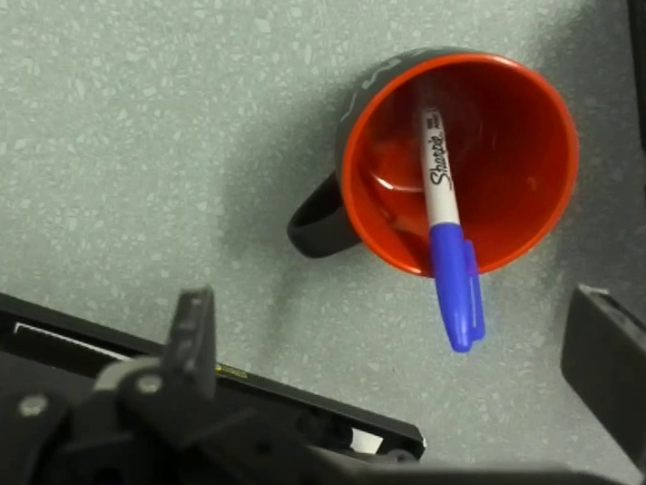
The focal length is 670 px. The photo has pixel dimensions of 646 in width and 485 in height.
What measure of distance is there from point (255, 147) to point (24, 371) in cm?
16.1

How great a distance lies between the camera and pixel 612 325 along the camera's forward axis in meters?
0.144

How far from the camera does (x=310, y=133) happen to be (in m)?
0.343

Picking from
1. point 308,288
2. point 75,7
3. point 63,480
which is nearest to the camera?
point 63,480

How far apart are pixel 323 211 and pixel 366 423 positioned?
0.147m

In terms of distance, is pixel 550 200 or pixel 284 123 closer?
pixel 550 200

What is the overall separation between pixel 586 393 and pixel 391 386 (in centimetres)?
25.9

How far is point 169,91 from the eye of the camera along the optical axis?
1.078 feet

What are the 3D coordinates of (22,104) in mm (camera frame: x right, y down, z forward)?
(-153, -70, 325)

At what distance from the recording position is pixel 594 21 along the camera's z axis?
1.095 feet

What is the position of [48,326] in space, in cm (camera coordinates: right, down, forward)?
(-15.1, 4.6, 35.5)

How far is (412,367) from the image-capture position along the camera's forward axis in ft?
1.329

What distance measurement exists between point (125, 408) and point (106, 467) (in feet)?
0.038

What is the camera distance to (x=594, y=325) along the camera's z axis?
0.152m

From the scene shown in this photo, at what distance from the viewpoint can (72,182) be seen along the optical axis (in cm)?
34.2

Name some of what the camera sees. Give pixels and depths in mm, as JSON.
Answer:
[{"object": "marker", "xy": [446, 231], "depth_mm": 277}, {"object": "mug", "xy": [513, 165], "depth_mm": 306}]

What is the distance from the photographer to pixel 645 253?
1.275ft

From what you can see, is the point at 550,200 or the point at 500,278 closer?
the point at 550,200
